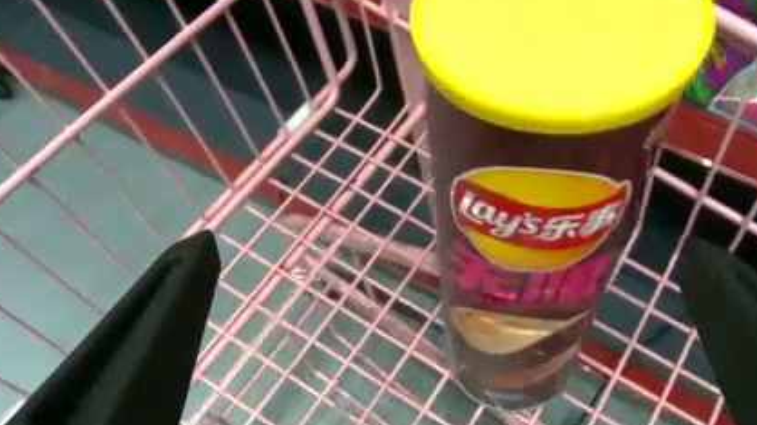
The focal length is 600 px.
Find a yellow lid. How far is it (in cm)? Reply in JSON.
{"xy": [562, 29], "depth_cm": 13.6}
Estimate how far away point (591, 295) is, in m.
0.208
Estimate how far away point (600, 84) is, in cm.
12.9
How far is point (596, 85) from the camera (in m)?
0.129
